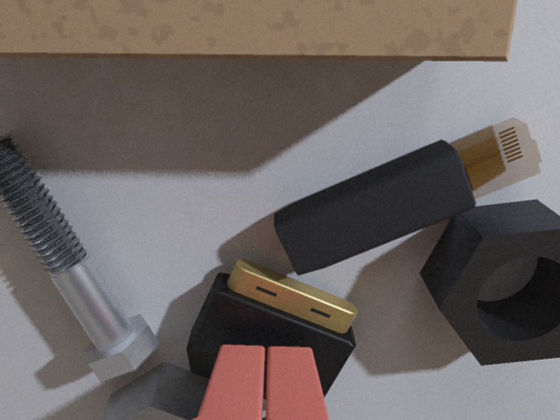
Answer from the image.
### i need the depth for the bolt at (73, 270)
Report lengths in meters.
0.114

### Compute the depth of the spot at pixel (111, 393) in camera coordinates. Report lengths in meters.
0.141

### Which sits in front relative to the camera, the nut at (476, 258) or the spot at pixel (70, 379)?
nut at (476, 258)

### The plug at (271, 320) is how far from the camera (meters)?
0.121

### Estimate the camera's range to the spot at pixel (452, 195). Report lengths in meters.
0.108

